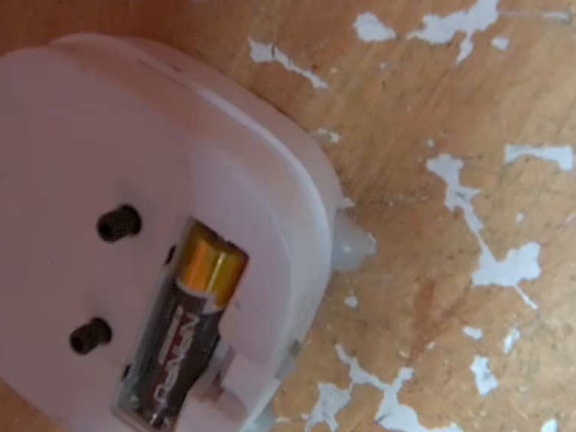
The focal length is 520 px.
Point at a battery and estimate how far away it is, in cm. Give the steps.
Pixel: (173, 358)
Edges: (150, 322), (215, 349)
Size in pixels = √((215 − 150)² + (349 − 322)²) = 70 px
Physical size ≈ 1.6 cm
Depth = focal length × physical size ÷ size in pixels = 520 × 1.6 ÷ 70 = 11.9 cm
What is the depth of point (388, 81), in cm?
12.1
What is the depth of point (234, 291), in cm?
10.9
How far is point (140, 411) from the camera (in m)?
0.12
